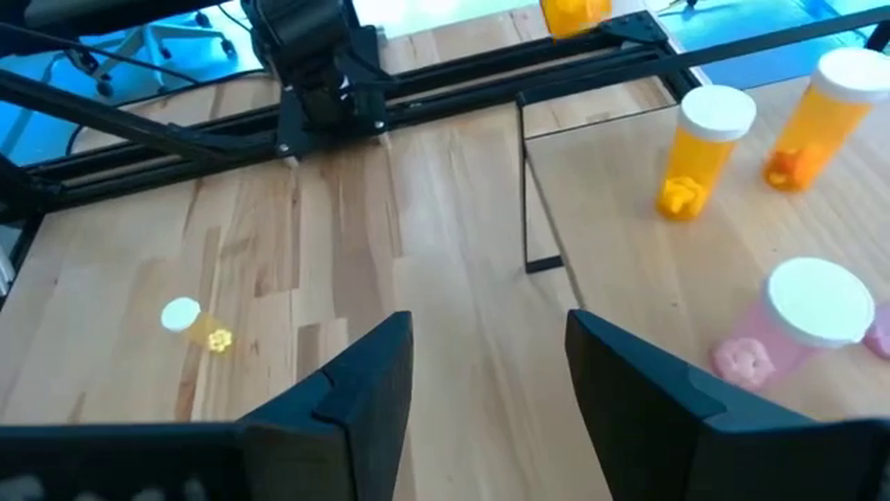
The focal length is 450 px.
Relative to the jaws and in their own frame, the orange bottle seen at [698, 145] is 9.0 centimeters right, 3.1 centimeters up and 9.2 centimeters forward.
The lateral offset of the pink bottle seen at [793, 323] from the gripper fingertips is 8.6 centimeters right.
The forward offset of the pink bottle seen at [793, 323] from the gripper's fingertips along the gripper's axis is 1.7 centimeters.
